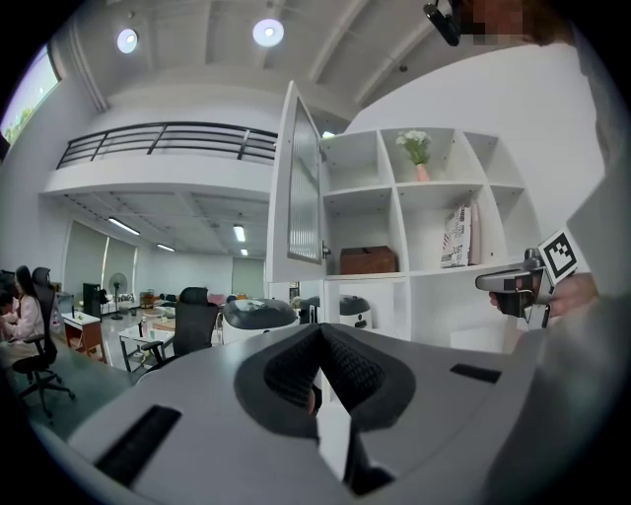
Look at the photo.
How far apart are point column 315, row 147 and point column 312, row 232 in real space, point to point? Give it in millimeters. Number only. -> 361
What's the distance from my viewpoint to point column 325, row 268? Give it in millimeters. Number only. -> 525
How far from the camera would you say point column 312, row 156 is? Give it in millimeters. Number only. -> 471
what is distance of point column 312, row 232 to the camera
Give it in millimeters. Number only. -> 420
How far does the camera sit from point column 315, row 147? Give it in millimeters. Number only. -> 512
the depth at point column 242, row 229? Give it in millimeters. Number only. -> 2909
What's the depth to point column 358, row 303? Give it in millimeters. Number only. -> 1256
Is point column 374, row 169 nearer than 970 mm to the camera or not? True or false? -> true
